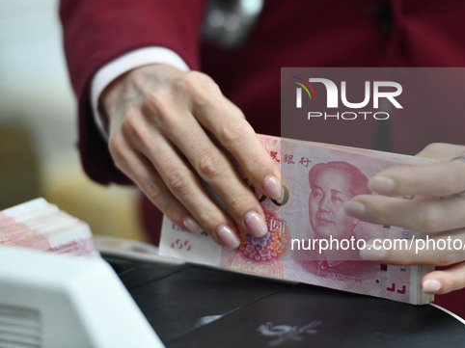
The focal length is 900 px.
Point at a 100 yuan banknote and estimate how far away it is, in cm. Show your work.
Location: (314, 226)
Opposite edges: (163, 227), (418, 233)
Apparent span = √((418 − 163)² + (233 − 227)²) = 255 px
Real span ≈ 14.5 cm
Distance = focal length × real span / apparent span = 900 × 14.5 / 255 = 51.2 cm
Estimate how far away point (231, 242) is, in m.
0.521
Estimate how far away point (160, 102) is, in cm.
52.4
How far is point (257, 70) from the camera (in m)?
0.680
